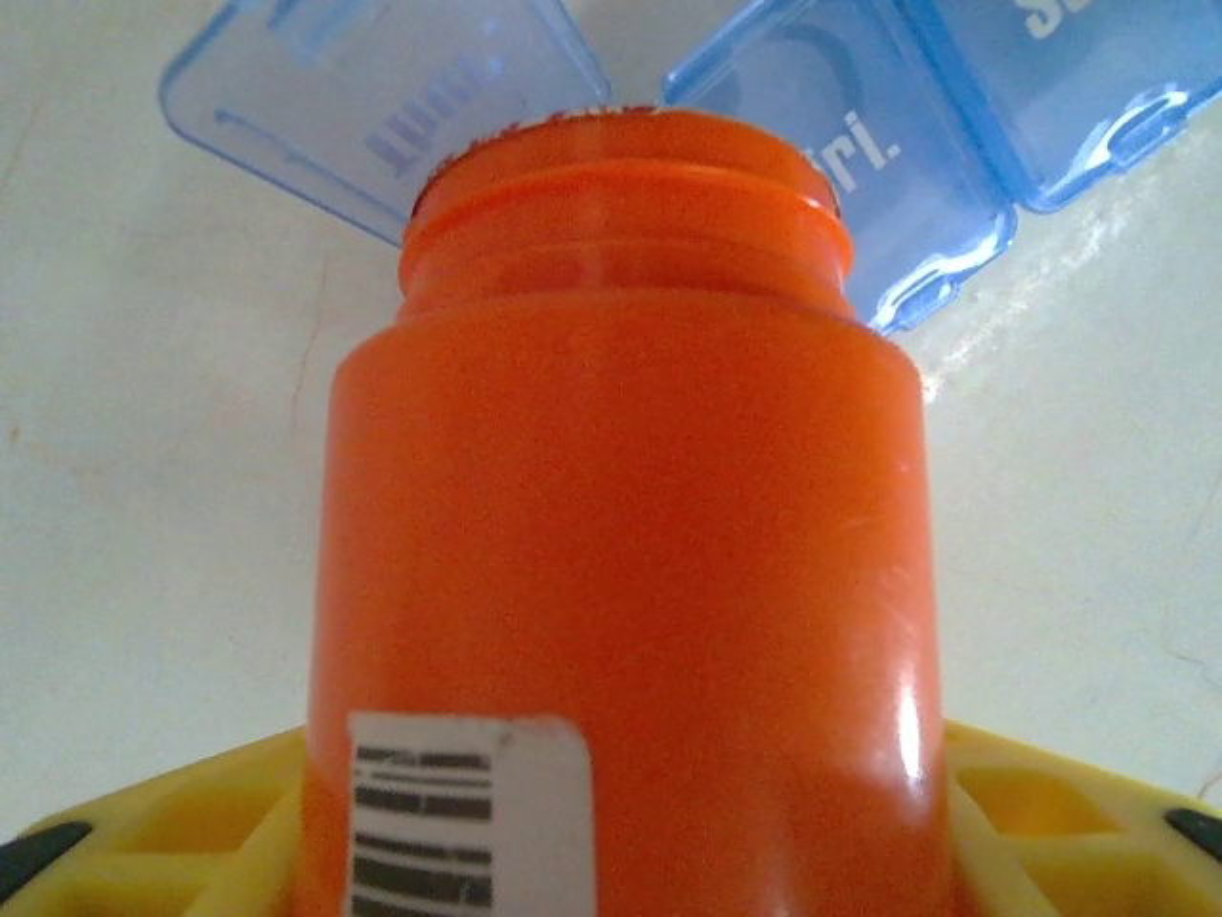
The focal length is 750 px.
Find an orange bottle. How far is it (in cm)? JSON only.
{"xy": [631, 575], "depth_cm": 5.1}
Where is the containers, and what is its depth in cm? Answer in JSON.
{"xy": [898, 172], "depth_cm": 8.3}
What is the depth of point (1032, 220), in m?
0.106
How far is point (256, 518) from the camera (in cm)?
12.4
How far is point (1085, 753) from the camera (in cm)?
14.7
